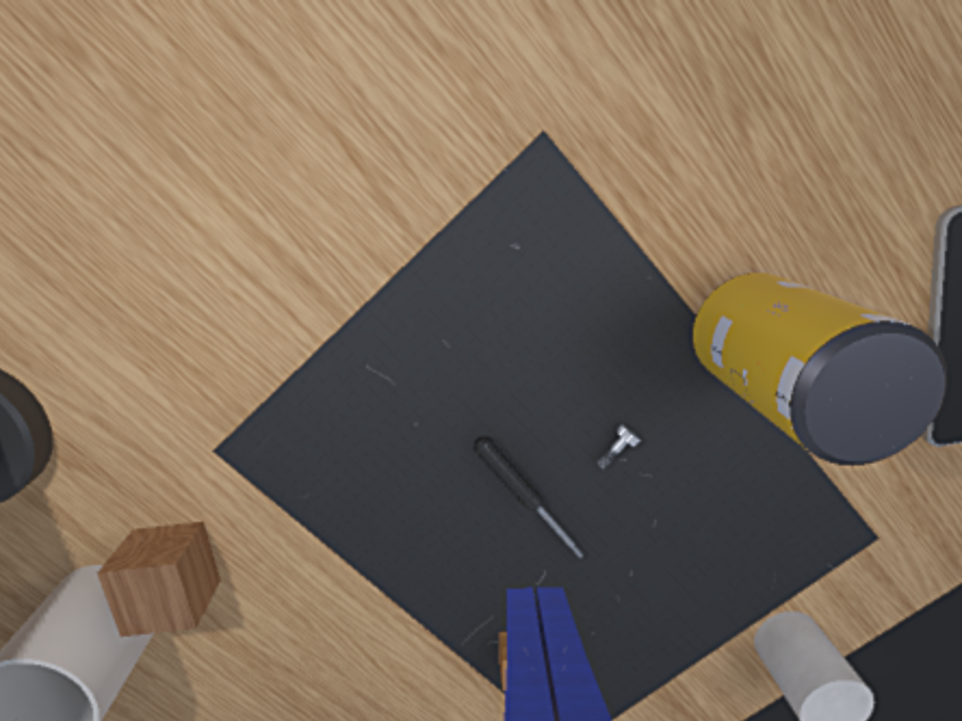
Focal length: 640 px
Which is closer to the manipulator's fingertips, the can at x=822, y=366 or the surface at x=629, y=520? Answer: the can at x=822, y=366
the cylinder at x=813, y=674 relative to the jaws, all three axes please
In cm, please. Roughly is fine. Answer: right: 21 cm / down: 23 cm / forward: 23 cm
If we only count the gripper's forward direction, how far is the screwdriver from the fingertips in cm? Roughly is fine. Answer: 26 cm
For the mug, give the up-or-down offset from the gripper's boresight in the wrist image. In cm, please. Roughly is fine. Answer: down: 24 cm
I'm aiming for the bolt: left or right from here? Answer: right
Which way to the mug from the tool tip, left or right? Answer: left
